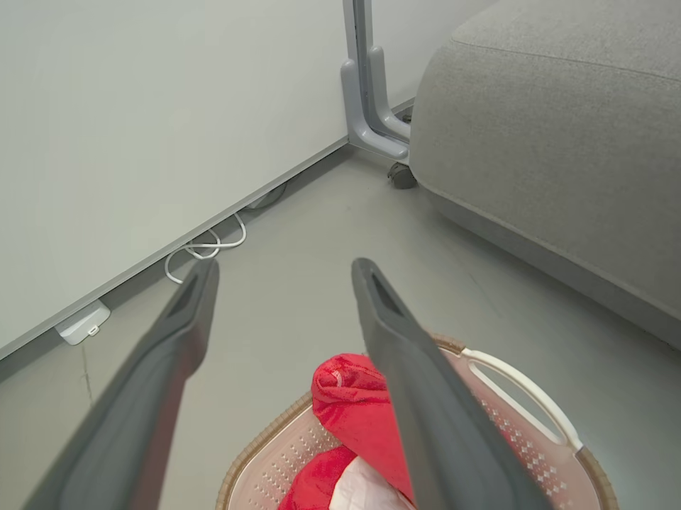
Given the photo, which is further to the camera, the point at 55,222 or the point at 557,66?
the point at 55,222

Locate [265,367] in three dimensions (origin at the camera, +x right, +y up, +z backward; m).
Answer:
(-0.118, -0.179, -0.549)

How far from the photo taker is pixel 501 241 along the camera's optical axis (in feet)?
1.851

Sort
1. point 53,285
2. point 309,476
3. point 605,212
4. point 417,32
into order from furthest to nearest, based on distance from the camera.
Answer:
point 417,32, point 53,285, point 605,212, point 309,476

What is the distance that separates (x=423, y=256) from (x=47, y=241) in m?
0.645

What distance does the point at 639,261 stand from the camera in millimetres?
398

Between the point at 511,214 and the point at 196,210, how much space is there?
0.540m

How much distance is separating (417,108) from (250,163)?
0.336m

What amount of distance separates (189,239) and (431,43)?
0.740 meters

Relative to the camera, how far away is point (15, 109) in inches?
15.41

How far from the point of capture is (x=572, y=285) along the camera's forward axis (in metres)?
0.510

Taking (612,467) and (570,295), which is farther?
(570,295)

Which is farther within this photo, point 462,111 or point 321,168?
point 321,168

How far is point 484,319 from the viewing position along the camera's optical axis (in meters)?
0.562

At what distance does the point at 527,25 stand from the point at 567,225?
24.0cm

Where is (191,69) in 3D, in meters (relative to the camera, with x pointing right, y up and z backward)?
(-0.237, 0.299, -0.519)

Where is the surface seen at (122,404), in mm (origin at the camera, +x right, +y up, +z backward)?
(-39, -27, -58)

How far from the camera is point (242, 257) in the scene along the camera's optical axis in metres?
0.716

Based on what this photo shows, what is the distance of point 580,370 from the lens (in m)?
0.496

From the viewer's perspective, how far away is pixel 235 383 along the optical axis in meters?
0.535

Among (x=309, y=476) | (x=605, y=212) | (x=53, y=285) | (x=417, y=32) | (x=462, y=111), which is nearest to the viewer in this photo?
(x=309, y=476)

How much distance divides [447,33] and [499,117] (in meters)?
0.577

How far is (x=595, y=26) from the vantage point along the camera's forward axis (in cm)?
37.4
